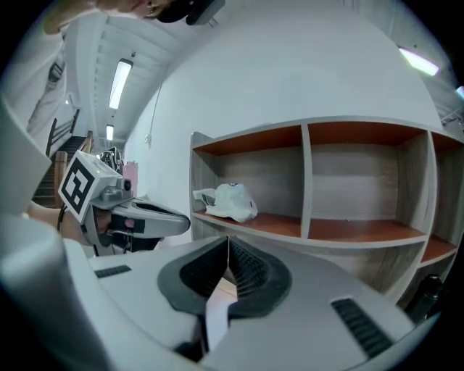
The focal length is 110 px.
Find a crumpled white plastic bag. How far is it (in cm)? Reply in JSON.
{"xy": [228, 202], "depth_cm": 25.3}
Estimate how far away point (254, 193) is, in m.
0.354
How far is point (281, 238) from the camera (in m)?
0.184
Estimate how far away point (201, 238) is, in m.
0.359
